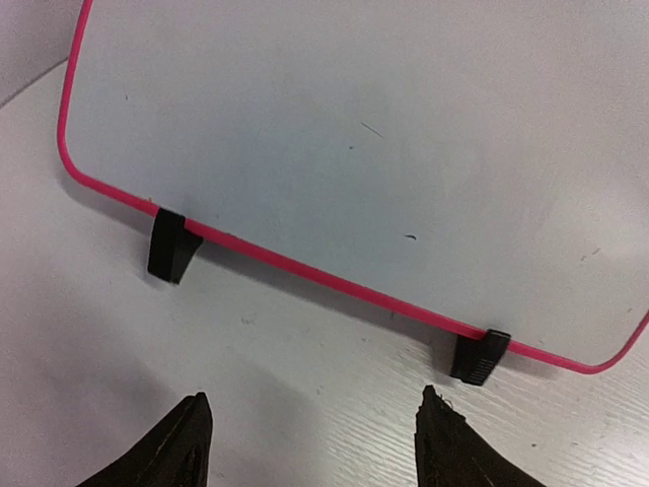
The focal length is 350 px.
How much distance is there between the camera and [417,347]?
0.17 m

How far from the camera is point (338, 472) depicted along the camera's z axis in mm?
132

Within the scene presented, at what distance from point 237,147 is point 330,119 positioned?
0.04m

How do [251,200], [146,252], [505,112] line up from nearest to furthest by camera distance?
[505,112], [251,200], [146,252]

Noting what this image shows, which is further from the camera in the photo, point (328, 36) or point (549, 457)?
point (549, 457)

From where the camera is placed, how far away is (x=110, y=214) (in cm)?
17.8

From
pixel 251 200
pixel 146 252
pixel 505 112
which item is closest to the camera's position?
pixel 505 112

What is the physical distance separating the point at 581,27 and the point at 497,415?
19.3 cm

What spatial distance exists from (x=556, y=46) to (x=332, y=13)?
3.54 inches

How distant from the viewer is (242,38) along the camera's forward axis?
118mm

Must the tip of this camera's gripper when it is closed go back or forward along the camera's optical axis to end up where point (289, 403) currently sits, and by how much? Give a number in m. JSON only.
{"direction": "forward", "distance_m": 0.052}

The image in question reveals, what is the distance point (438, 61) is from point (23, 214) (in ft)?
0.80

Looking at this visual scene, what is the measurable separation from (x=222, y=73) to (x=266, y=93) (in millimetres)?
21

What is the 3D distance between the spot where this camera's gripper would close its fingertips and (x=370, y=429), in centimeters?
6.9

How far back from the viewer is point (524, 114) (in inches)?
4.39

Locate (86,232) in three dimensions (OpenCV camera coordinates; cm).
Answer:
(-13.2, -0.2, 16.9)

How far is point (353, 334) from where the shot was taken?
0.549 ft

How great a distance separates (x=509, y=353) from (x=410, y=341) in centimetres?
6.7

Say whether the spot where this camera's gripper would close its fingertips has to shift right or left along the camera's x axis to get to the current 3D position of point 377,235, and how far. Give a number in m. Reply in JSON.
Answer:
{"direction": "right", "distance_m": 0.025}

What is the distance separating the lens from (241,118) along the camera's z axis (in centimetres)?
13.0

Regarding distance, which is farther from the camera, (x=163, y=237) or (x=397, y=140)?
(x=163, y=237)

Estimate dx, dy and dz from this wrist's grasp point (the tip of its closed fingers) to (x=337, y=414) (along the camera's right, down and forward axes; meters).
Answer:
(0.010, 0.030, 0.052)

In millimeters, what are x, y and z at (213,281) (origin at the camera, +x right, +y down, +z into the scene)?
(-52, 23, 169)

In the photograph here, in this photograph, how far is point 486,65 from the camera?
108 mm

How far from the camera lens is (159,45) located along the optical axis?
12.2 centimetres

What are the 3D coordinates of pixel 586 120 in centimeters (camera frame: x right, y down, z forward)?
(11.2, -4.8, 10.7)

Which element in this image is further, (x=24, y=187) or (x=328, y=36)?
(x=24, y=187)
